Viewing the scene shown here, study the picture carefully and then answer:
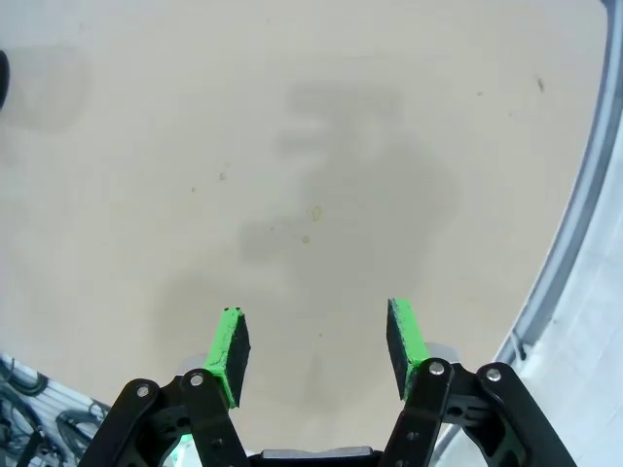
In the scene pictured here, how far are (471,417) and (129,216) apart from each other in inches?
11.11

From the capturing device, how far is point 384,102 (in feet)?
0.829

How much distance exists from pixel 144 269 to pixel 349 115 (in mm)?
216

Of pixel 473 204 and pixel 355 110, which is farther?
pixel 473 204

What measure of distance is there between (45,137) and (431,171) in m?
0.342

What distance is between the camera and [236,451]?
2.75 inches

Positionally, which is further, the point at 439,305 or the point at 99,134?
the point at 439,305

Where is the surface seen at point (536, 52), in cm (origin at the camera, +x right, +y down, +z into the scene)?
(20.1, -16.9, 23.8)

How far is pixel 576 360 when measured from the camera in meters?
0.701

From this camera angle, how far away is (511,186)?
10.89 inches

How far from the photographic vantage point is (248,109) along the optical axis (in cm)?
25.1

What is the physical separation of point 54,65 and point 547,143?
452mm

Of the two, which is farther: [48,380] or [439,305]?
[48,380]

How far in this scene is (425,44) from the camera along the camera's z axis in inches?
9.38

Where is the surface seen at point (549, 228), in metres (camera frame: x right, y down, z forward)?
(0.232, -0.012, 0.290)

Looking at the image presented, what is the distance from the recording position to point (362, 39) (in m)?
0.237

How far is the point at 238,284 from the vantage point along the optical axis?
11.59 inches

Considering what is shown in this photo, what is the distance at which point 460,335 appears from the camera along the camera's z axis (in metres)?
0.322

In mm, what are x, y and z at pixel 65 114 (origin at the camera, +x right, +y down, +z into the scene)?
(-215, -110, 241)

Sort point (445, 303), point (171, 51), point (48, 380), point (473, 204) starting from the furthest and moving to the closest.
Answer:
1. point (48, 380)
2. point (445, 303)
3. point (473, 204)
4. point (171, 51)

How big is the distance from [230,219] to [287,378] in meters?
0.166

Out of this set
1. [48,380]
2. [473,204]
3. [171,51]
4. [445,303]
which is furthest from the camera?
[48,380]

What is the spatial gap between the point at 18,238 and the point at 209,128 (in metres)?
0.239
